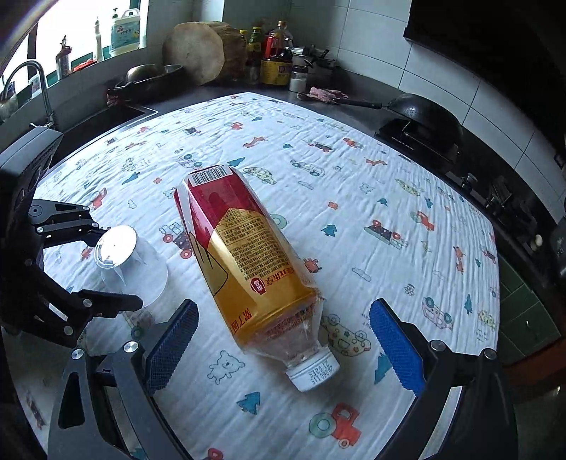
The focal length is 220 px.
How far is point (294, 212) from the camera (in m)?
0.25
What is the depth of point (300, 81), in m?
0.65
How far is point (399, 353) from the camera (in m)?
0.07
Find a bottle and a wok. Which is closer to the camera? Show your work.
Bottle: pixel (247, 265), depth ≈ 12.2 cm
Wok: pixel (422, 115), depth ≈ 50.0 cm
Depths: 12.2 < 50.0
Closer: bottle
